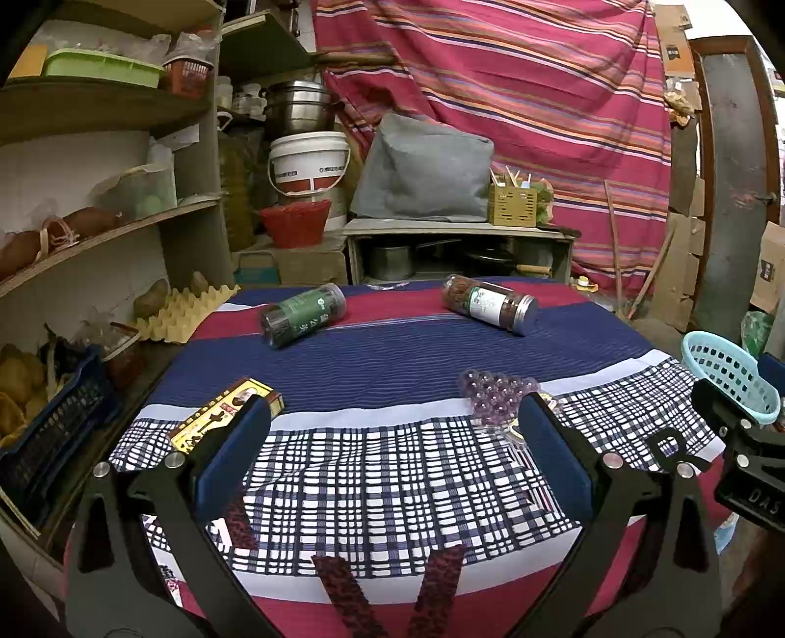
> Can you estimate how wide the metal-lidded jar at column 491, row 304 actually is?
~5.7 centimetres
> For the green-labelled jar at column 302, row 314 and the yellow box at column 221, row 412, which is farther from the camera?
The green-labelled jar
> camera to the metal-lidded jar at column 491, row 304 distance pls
~40.9 centimetres
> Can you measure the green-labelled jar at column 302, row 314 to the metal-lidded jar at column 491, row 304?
~26.2 centimetres
